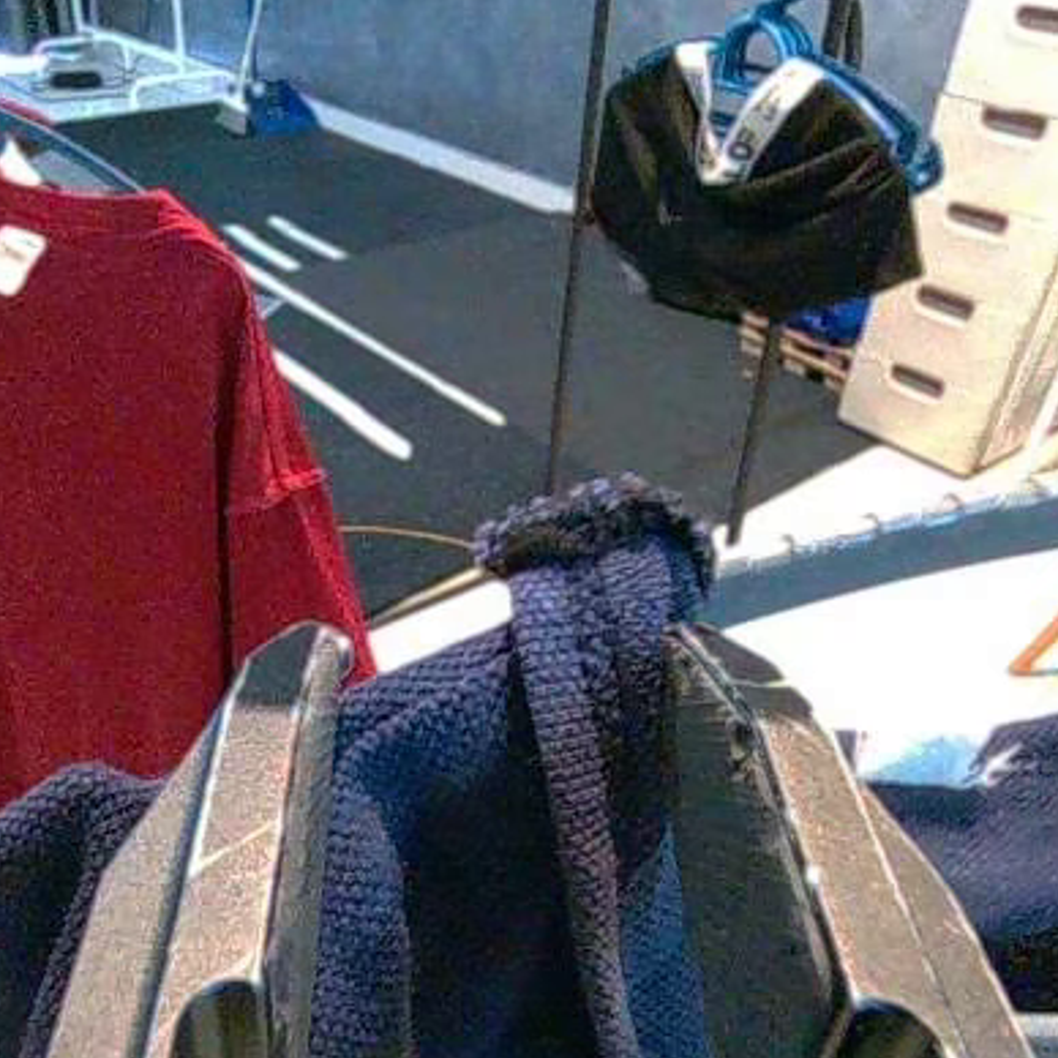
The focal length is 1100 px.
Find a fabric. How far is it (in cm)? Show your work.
Location: (816, 227)
Endpoints: (595, 166), (913, 217)
Size in the image = √((913 - 595)² + (217 - 166)²) = 322 px
Actual size ≈ 28.5 cm
Distance from the camera = focal length · actual size / size in the image = 1100 · 28.5 / 322 = 97.4 cm
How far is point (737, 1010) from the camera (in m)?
0.079
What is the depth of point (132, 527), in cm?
59.4
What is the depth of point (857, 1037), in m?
0.065
